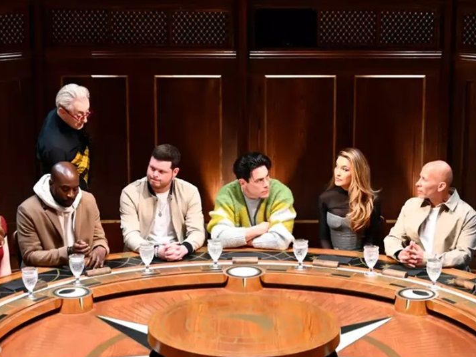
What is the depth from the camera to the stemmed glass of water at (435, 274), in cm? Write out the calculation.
Edge pixels: (433, 257), (435, 288)
Real span parallel to the image plane ≈ 15.2 cm
Span in pixels = √((435 − 433)² + (288 − 257)²) = 31 px
Focal length ≈ 1250 px
Depth = focal length × real span ÷ span in pixels = 1250 × 15.2 ÷ 31 = 612.9 cm
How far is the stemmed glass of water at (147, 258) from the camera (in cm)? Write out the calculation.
Edge pixels: (148, 243), (144, 274)
Real span parallel to the image plane ≈ 16.0 cm
Span in pixels = √((148 − 144)² + (274 − 243)²) = 31 px
Depth = focal length × real span ÷ span in pixels = 1250 × 16.0 ÷ 31 = 645.2 cm
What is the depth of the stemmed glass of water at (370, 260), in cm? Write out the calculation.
Edge pixels: (371, 245), (371, 275)
Real span parallel to the image plane ≈ 15.5 cm
Span in pixels = 275 − 245 = 30 px
Depth = focal length × real span ÷ span in pixels = 1250 × 15.5 ÷ 30 = 645.8 cm
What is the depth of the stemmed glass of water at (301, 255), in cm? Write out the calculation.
Edge pixels: (300, 238), (301, 269)
Real span parallel to the image plane ≈ 15.8 cm
Span in pixels = √((301 − 300)² + (269 − 238)²) = 31 px
Depth = focal length × real span ÷ span in pixels = 1250 × 15.8 ÷ 31 = 637.1 cm
